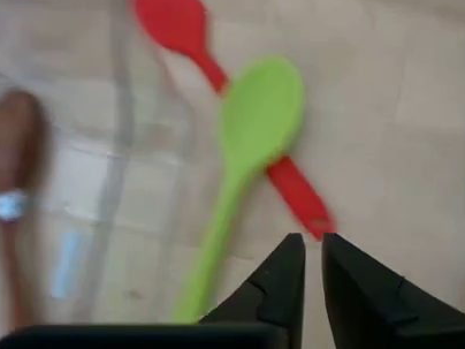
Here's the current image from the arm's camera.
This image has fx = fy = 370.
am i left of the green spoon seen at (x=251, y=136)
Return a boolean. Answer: False
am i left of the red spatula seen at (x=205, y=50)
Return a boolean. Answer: False
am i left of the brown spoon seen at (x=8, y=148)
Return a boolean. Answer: False
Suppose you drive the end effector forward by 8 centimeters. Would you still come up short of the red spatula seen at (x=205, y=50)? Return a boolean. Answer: True
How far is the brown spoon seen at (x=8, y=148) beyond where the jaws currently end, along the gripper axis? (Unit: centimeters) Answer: The along-axis distance from the fingertips to the brown spoon seen at (x=8, y=148) works out to 13.8 centimeters.
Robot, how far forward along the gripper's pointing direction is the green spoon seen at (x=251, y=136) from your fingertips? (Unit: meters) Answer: Along where the gripper points, the separation between its tips and the green spoon seen at (x=251, y=136) is 0.118 meters.
